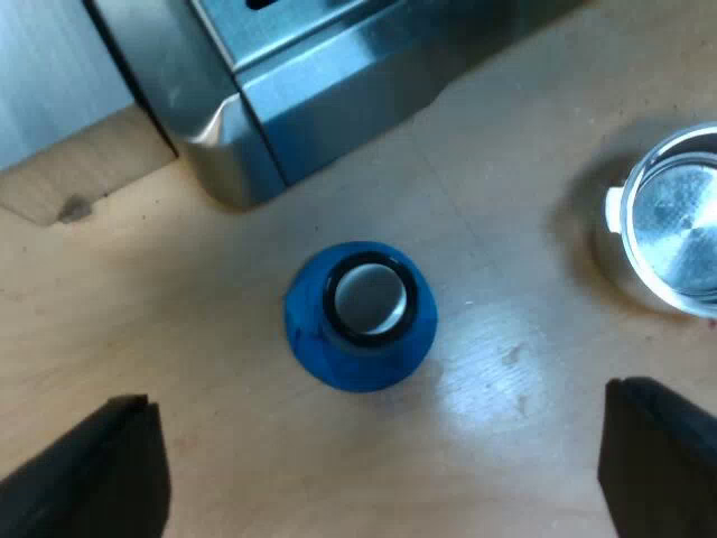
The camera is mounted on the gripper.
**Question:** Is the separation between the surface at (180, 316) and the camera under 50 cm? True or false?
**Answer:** True

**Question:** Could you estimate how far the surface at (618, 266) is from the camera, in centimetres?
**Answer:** 21.8 cm

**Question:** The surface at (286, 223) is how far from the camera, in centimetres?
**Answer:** 23.8 cm

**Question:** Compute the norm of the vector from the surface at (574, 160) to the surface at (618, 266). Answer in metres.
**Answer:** 0.049 m

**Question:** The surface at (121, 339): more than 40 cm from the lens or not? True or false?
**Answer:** False

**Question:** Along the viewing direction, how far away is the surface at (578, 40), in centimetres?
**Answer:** 25.3 cm

